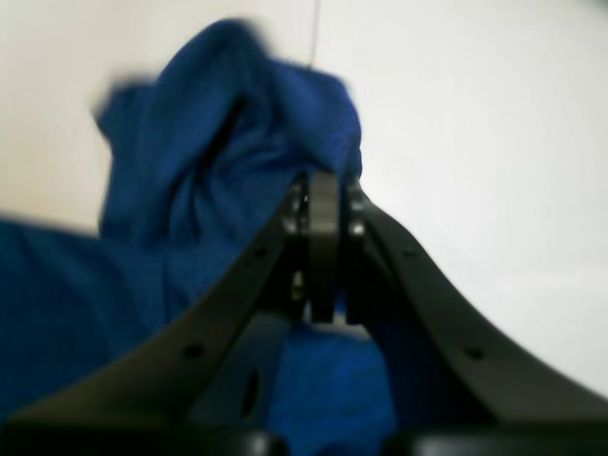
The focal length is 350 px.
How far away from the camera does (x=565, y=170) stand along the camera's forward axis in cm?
16.6

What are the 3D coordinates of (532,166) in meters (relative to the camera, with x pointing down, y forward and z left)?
(-0.031, 0.166, -0.116)

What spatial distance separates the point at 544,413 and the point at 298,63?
164 millimetres

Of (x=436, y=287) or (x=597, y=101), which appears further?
(x=597, y=101)

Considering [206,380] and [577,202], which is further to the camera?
[577,202]

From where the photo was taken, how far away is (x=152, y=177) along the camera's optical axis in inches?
5.93

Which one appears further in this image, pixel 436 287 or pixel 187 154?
pixel 187 154

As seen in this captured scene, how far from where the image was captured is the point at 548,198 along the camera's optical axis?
166 millimetres

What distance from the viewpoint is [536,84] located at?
0.537ft

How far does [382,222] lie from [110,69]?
152 mm

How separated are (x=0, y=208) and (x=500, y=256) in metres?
0.24

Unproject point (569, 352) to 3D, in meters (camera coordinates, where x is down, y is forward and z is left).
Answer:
(0.065, 0.168, -0.138)

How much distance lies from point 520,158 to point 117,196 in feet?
0.63

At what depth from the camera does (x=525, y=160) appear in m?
0.17

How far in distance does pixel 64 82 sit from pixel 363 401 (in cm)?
19.9

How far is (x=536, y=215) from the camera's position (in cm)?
16.7

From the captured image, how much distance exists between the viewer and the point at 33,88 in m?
0.17

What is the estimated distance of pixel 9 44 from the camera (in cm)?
16.8

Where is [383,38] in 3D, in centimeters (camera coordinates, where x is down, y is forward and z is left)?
(-9.1, 16.4, -3.9)

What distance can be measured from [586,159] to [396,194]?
101 mm

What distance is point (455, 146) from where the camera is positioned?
0.17 meters
